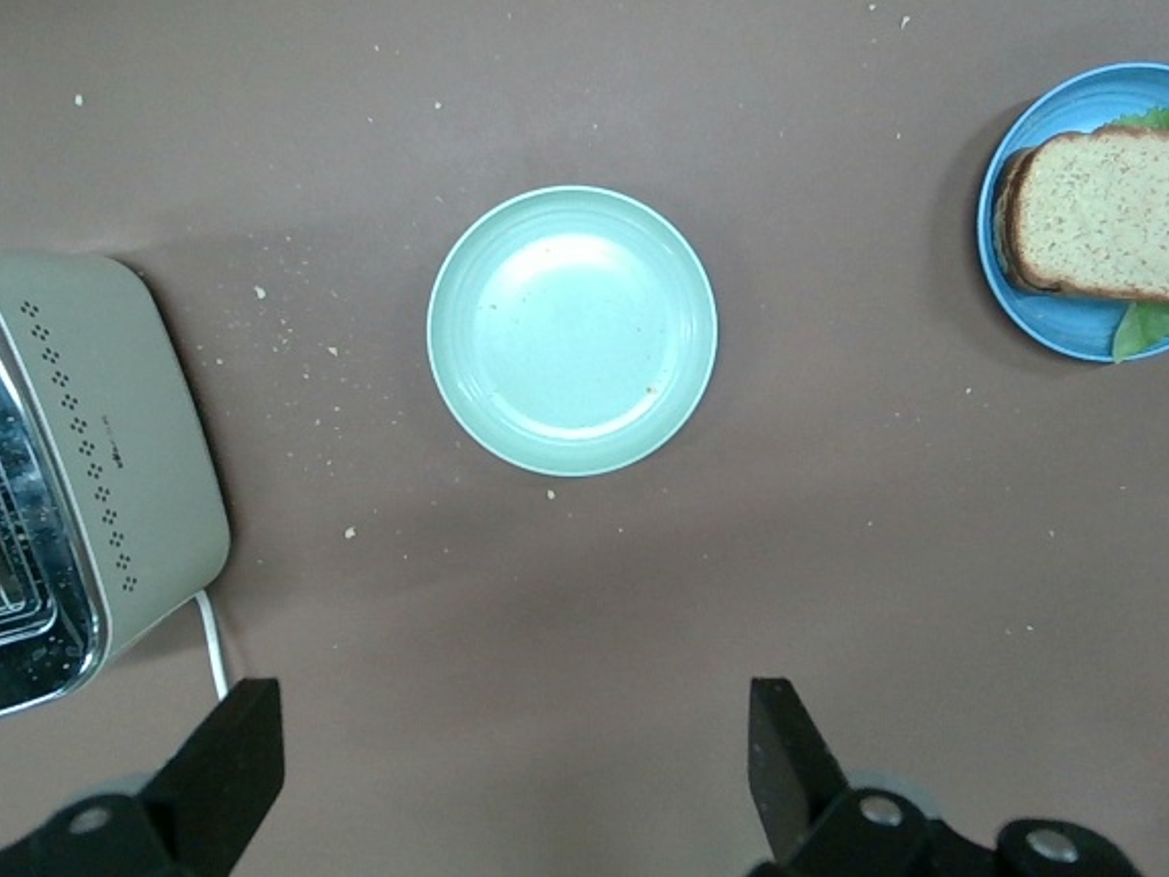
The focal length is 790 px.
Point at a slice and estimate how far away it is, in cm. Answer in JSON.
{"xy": [1104, 211], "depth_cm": 52.9}
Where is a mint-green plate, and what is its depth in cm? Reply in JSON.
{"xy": [573, 309], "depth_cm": 55.7}
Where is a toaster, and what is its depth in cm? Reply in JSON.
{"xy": [68, 518], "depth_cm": 40.1}
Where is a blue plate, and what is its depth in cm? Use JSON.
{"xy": [1078, 326], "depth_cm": 55.4}
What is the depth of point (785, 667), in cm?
59.9
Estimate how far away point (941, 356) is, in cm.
56.8
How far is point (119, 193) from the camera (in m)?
0.550
